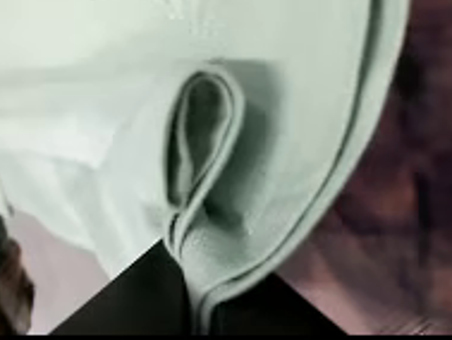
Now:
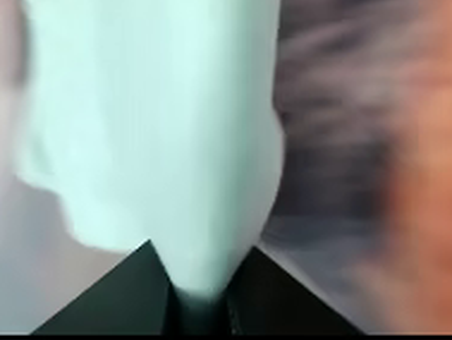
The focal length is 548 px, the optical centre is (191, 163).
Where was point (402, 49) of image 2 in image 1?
out of view
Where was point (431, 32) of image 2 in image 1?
out of view
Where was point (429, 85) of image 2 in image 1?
out of view
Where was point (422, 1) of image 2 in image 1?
out of view
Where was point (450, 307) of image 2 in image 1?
out of view
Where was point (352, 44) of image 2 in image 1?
out of view
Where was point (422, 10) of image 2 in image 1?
out of view
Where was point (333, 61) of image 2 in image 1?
out of view
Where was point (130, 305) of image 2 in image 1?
on the gripper
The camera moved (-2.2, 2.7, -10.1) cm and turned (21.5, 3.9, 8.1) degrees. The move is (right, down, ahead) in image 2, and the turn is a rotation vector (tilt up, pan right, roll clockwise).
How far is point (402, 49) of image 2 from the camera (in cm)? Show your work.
In image 1: out of view, so can't triangulate
Depth by eye ≈ 25.8 cm
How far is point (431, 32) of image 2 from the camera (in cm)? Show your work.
In image 1: out of view, so can't triangulate
Depth by eye ≈ 24.7 cm
